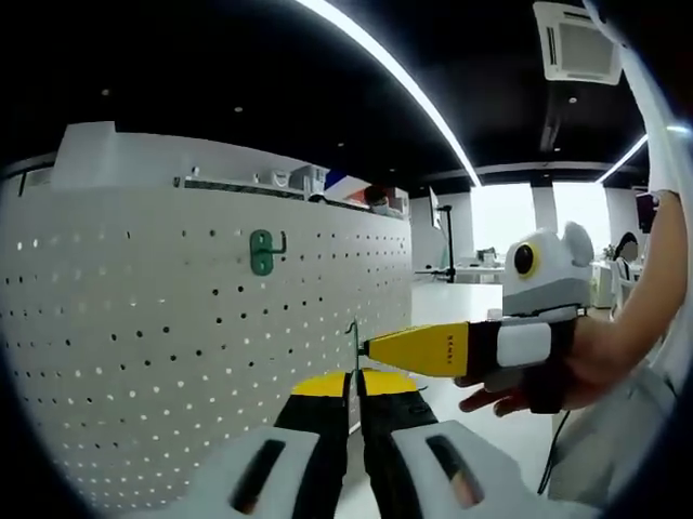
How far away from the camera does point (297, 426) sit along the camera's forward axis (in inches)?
2.33

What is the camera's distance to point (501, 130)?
2647mm

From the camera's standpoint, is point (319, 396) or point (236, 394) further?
point (236, 394)

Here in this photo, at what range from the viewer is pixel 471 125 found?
2692 millimetres

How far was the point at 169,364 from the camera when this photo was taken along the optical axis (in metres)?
0.134

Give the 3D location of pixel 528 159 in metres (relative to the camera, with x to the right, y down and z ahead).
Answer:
(3.795, -2.222, 3.359)

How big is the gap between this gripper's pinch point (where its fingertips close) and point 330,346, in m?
0.177

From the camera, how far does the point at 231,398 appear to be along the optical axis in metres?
0.177

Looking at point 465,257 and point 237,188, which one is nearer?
point 237,188

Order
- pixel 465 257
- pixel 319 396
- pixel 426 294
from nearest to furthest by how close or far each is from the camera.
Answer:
pixel 319 396 → pixel 426 294 → pixel 465 257

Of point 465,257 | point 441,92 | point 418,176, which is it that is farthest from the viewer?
point 418,176

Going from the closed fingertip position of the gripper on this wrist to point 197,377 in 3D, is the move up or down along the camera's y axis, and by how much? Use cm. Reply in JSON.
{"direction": "down", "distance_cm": 5.2}

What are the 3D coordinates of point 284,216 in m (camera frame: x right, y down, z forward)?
(-0.069, -0.050, 0.232)

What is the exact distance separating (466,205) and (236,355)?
19.178 feet

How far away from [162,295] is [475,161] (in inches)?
203.34

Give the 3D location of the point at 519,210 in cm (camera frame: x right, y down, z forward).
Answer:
(409.9, -130.6, 433.0)

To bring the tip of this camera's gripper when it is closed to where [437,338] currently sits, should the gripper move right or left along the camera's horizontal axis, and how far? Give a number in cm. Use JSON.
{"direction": "right", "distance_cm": 4.4}

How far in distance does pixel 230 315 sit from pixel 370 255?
0.762 feet

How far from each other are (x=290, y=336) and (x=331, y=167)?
3959mm

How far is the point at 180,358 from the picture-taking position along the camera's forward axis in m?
0.143

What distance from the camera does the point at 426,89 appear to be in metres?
2.006

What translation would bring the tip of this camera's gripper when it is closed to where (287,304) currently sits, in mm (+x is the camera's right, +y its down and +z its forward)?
(-64, -7, 113)

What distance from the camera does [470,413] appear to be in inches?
12.82

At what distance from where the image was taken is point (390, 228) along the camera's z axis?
1.343 ft

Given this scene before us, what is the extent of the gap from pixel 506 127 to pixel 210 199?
13.519 ft

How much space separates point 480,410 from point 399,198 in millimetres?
4753

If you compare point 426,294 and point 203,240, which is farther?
point 426,294
